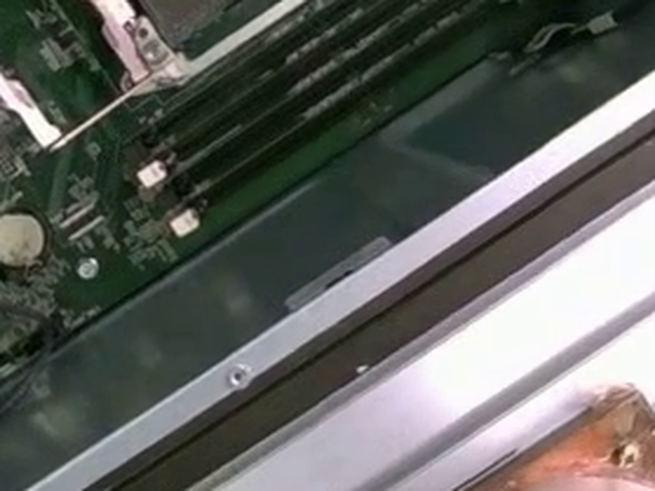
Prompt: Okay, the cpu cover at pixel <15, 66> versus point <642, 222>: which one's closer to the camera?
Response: the cpu cover at pixel <15, 66>

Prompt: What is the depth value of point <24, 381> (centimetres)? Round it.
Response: 31 cm

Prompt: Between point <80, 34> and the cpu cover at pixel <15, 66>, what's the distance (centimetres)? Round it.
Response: 3 cm

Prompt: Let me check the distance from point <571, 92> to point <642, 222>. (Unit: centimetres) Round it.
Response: 15 cm

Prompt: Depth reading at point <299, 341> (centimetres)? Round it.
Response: 20 cm

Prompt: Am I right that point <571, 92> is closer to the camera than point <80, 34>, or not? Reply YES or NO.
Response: YES

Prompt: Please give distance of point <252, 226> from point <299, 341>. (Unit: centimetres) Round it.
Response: 14 cm

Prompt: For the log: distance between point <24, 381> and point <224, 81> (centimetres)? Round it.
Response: 12 cm

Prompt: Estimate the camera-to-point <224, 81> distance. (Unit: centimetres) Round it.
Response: 33 cm

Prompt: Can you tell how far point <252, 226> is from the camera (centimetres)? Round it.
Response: 34 cm

